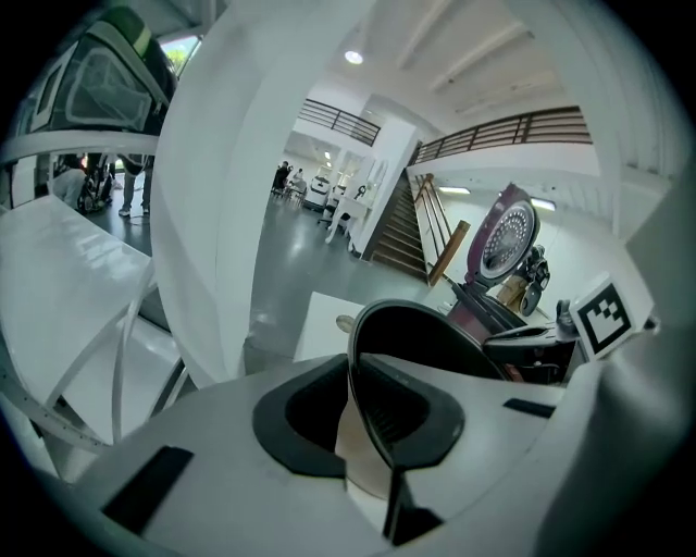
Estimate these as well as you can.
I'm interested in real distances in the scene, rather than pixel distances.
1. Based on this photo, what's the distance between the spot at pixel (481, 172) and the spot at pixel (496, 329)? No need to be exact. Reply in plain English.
About 381 centimeters.
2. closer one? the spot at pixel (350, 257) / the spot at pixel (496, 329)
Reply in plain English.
I'd say the spot at pixel (496, 329).
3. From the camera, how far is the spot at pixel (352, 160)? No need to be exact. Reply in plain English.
Roughly 456 centimeters.
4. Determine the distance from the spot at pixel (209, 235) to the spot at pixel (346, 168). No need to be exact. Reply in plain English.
Just about 554 centimeters.
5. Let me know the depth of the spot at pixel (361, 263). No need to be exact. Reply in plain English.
Approximately 242 centimeters.
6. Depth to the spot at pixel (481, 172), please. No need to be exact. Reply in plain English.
Roughly 240 centimeters.
